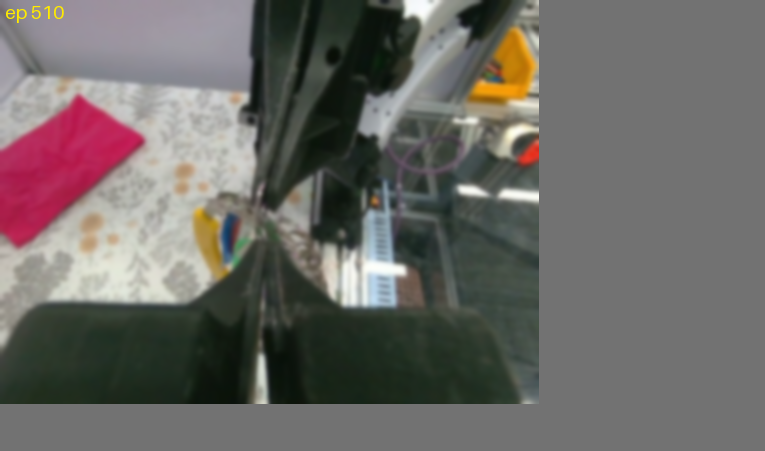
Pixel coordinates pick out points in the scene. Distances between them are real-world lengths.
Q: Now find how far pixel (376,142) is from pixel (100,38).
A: Looks like 26.4 in.
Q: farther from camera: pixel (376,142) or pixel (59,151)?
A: I think pixel (59,151).
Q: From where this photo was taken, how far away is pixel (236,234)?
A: 6.7 in, roughly.
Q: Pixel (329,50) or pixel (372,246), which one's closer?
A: It looks like pixel (329,50) is nearer.
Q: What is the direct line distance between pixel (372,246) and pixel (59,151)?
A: Roughly 23.6 in.
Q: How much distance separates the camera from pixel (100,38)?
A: The camera is 28.9 in from pixel (100,38).
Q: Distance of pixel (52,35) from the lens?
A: Somewhere near 29.3 in.
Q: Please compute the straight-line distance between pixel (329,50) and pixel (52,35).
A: Somewhere around 33.5 in.
